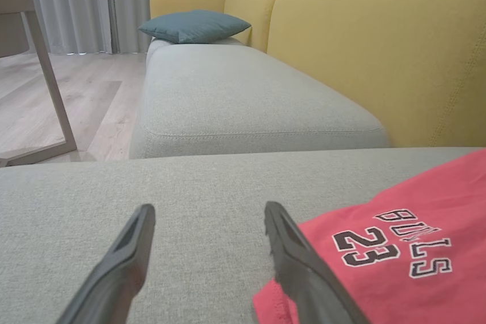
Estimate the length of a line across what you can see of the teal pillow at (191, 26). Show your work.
Real size ≈ 64.1 cm
Edges: (140, 26), (250, 26)
Size in pixels = 250 - 140 = 110 px
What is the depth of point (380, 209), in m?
0.208
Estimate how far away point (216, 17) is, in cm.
156.2
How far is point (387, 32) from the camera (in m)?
0.642
